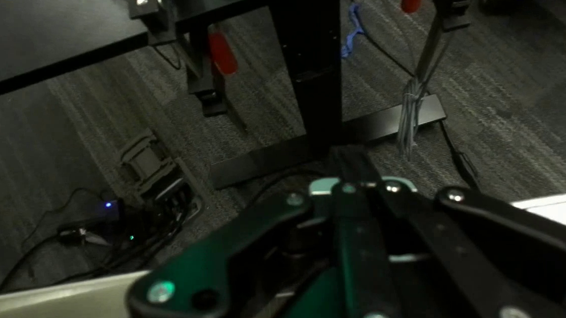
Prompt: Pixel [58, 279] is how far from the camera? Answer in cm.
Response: ~134 centimetres

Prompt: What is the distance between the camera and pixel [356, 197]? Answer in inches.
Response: ~4 inches

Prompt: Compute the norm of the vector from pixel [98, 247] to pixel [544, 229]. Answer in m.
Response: ~1.47 metres

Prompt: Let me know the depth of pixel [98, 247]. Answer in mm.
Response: ~1342 millimetres

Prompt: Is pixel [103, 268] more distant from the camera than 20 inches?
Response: yep

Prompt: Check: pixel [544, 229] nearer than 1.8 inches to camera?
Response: nope

